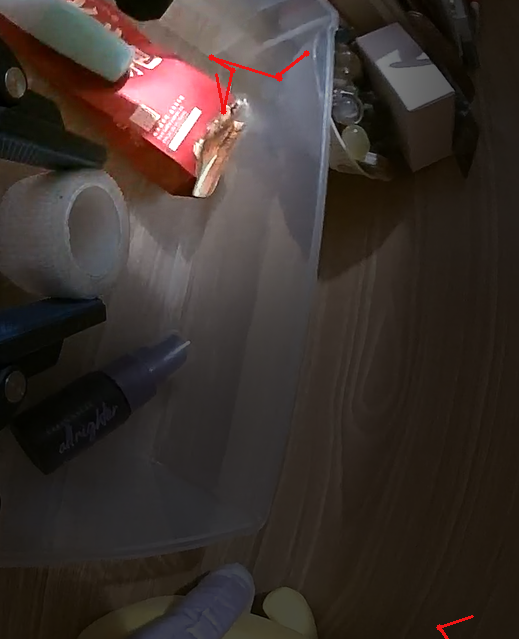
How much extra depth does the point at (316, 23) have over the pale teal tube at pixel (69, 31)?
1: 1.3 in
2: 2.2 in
2
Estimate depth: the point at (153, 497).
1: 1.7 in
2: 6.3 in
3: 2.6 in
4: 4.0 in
2
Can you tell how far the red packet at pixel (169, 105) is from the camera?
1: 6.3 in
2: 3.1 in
1
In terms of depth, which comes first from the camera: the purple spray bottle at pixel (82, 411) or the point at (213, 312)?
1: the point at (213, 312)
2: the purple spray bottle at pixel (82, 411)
2
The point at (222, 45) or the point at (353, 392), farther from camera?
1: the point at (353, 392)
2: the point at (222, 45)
1
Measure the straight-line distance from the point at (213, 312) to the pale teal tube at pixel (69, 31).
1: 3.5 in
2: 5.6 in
2
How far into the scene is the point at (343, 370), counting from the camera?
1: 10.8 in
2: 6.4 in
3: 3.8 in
1
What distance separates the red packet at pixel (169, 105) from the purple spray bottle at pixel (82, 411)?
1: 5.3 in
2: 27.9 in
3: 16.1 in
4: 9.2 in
1
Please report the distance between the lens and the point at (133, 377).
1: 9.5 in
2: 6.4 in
2
